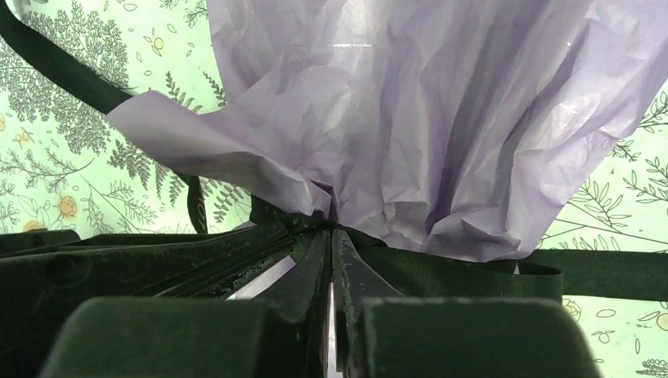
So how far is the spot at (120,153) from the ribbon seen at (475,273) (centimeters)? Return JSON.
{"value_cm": 25.2}
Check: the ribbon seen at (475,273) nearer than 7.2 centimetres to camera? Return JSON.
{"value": false}
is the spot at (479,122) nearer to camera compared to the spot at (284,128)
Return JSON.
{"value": true}
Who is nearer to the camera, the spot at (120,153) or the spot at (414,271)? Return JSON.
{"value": "spot at (414,271)"}
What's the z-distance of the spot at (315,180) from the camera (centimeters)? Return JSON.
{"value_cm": 16.1}
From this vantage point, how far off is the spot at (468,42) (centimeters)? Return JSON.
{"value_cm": 14.1}
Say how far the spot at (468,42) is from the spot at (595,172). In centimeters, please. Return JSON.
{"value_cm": 9.3}
